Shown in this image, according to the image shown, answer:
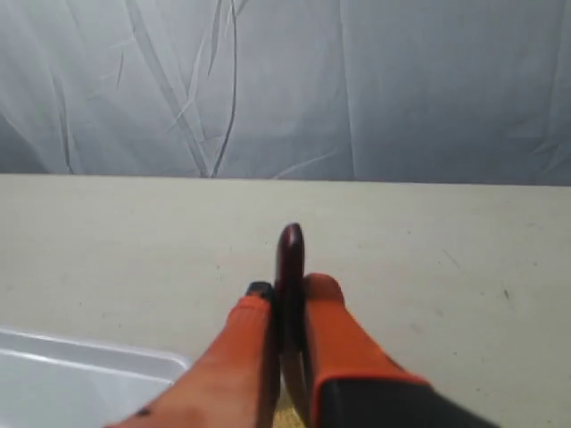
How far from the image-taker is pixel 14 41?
27.12 inches

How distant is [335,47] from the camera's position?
0.566 meters

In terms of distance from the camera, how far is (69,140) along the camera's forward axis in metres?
0.771

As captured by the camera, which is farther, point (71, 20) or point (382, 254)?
point (71, 20)

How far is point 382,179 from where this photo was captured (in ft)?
2.135

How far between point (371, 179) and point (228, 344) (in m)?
0.590

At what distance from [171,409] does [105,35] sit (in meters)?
0.685

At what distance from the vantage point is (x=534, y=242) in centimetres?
40.3

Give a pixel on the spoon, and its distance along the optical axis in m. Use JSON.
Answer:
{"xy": [290, 267], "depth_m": 0.107}

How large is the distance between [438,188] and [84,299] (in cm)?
38.5

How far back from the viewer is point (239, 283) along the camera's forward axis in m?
0.401

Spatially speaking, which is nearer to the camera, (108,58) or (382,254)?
(382,254)

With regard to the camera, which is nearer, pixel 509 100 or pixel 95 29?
pixel 509 100

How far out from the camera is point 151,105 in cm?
69.3

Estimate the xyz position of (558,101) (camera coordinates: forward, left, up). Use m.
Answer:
(0.528, -0.327, 0.113)

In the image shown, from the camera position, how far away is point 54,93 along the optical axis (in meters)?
0.725

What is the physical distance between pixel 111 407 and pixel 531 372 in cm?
28.4

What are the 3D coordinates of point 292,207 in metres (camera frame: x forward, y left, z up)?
(0.502, -0.009, -0.013)
